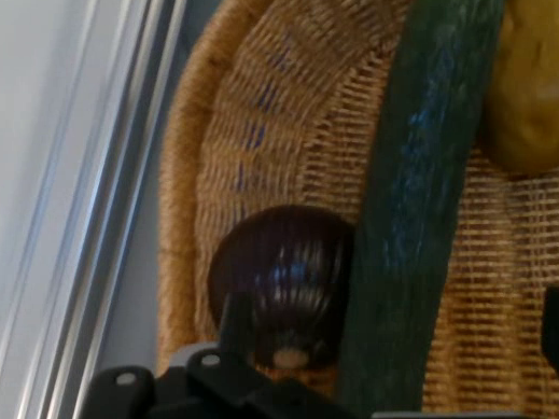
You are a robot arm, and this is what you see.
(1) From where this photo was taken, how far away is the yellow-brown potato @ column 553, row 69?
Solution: 0.274 metres
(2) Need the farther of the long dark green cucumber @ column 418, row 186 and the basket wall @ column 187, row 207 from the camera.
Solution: The basket wall
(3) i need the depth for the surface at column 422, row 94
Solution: 0.259 metres
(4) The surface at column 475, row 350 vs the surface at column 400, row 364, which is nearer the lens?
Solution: The surface at column 400, row 364
